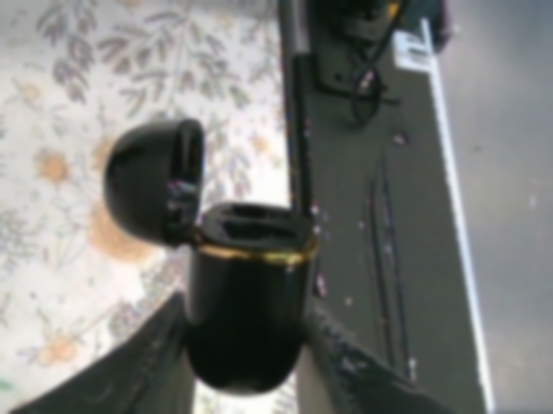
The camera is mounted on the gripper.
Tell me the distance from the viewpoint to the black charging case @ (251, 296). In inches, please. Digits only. 4.1
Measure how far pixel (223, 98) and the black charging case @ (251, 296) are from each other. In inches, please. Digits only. 13.0
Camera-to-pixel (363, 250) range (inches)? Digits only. 16.6
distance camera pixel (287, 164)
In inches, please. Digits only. 16.7
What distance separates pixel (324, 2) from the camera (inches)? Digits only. 18.7
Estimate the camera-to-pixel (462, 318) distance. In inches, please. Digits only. 17.1
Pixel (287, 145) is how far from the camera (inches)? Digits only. 17.2
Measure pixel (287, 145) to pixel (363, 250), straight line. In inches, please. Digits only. 3.6
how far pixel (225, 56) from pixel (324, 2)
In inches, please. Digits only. 3.9
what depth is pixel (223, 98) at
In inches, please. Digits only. 16.5
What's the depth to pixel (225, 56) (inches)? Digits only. 17.0
